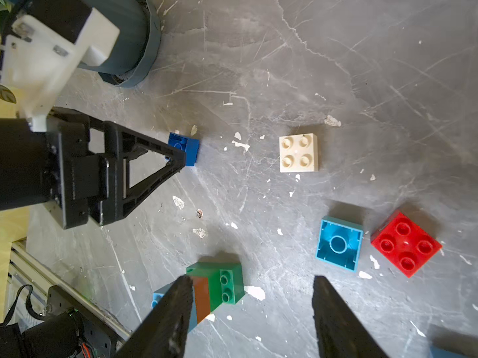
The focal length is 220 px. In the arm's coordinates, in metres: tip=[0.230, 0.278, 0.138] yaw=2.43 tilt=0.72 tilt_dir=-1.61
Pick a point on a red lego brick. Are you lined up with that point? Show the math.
Red lego brick: pixel (403, 243)
Going straight down, the gripper lands at: (315, 229)
Gap right in the image ≈ 0.067 m
Gap up in the image ≈ 0.001 m
Image right, in the arm's axes = (cos(yaw), sin(yaw)) = (cos(2.43), sin(2.43)) = (-0.757, 0.653)
Image up, in the arm's axes = (-sin(yaw), cos(yaw)) = (-0.653, -0.757)
Move = gap right × image right + gap up × image up = 0.067 × (-0.757, 0.653) + 0.001 × (-0.653, -0.757) = (-0.051, 0.043) m
New position = tip + move = (0.230, 0.278) + (-0.051, 0.043) = (0.179, 0.321) m
Distance to move = √((-0.051)² + 0.043²) = 0.067 m
Lined up (within 0.02 m)? 0.067 ≥ 0.02, so no
